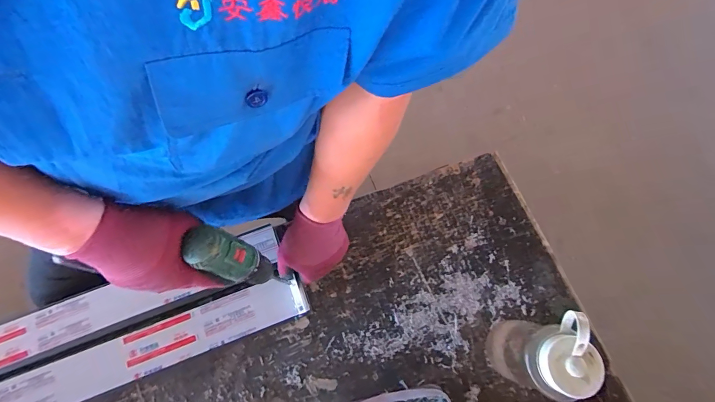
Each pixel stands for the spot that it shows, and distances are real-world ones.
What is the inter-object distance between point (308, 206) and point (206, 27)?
0.326m

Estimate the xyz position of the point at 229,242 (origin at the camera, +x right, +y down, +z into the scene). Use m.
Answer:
(-0.147, 0.048, 0.426)

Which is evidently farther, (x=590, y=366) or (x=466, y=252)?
(x=466, y=252)

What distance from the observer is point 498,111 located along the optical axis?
68.09 inches

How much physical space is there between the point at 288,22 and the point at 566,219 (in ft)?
5.926

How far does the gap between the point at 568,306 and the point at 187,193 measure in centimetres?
64.2

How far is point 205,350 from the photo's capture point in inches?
23.32

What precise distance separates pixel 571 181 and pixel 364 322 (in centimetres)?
172.7

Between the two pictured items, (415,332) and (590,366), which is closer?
(590,366)

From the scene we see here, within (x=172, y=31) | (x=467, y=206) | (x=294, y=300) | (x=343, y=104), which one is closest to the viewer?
(x=172, y=31)

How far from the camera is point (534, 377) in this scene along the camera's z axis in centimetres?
45.3

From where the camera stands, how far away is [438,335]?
0.626 metres

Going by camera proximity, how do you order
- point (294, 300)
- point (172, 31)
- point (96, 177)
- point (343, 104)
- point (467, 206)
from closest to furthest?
point (172, 31) < point (96, 177) < point (343, 104) < point (294, 300) < point (467, 206)

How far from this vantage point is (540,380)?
0.451m

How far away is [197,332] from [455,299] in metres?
0.435

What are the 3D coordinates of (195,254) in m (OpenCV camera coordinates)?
(-0.175, 0.057, 0.399)

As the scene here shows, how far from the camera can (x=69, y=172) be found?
318 millimetres

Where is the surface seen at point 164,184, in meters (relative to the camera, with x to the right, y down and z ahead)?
(-0.187, -0.017, 0.358)

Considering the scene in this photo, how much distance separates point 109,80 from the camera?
0.194m

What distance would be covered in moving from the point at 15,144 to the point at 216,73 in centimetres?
11.5

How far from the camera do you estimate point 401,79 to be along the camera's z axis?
1.123 ft

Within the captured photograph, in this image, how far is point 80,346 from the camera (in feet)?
1.936

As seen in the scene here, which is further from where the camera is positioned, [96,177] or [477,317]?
[477,317]
